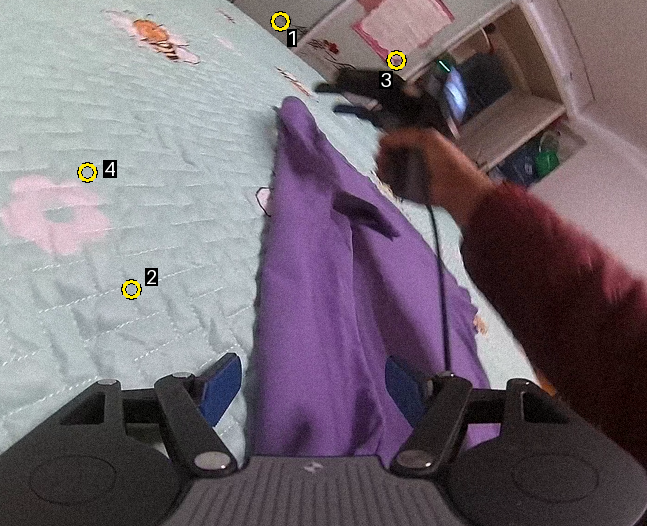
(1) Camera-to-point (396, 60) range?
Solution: Around 2047 mm.
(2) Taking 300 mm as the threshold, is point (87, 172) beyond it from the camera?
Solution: No.
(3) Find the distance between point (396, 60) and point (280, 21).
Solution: Around 834 mm.
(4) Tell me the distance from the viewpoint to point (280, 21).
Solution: Around 1780 mm.
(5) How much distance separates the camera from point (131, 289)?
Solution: Around 125 mm.
